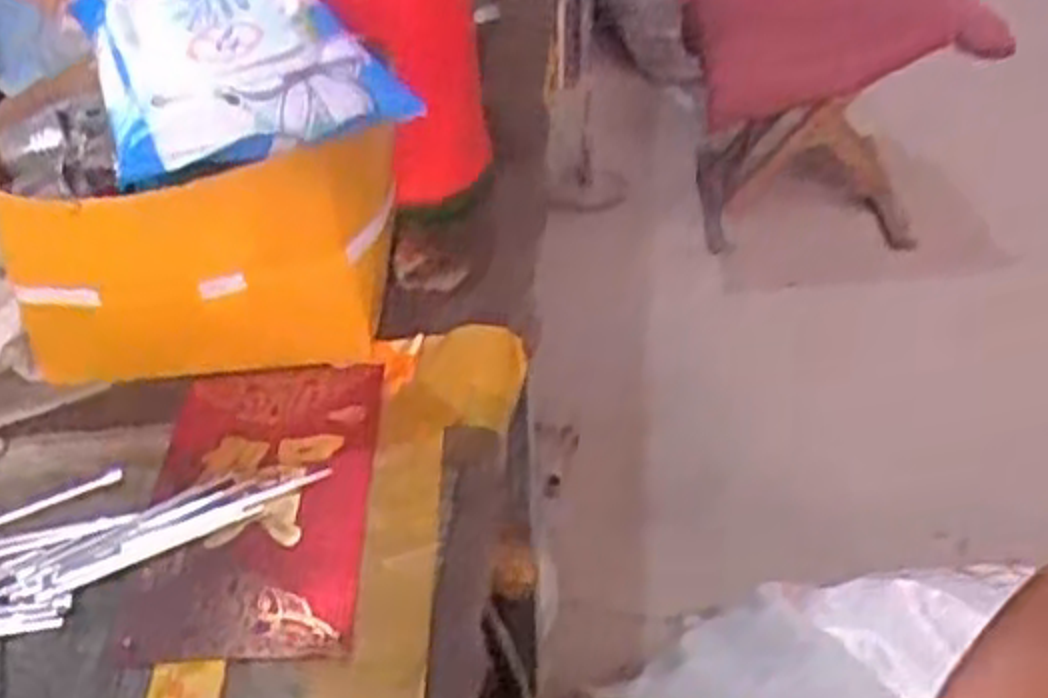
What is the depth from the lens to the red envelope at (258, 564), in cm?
46.4
